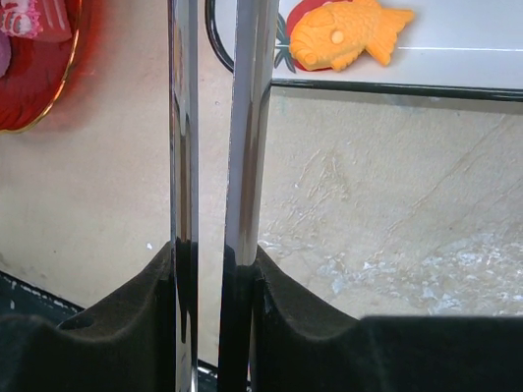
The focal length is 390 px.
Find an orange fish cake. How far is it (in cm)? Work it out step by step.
Position in the image: (331, 34)
Edges: (290, 38), (406, 24)
Apparent size = √((406 − 290)² + (38 − 24)²) = 117 px
Real size ≈ 6.0 cm
Distance = focal length × real size ÷ apparent size = 390 × 6.0 ÷ 117 = 20.0 cm
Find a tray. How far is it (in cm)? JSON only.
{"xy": [460, 50], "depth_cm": 19.5}
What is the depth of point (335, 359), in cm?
4.3
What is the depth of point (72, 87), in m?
0.330
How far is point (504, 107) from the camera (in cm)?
19.7
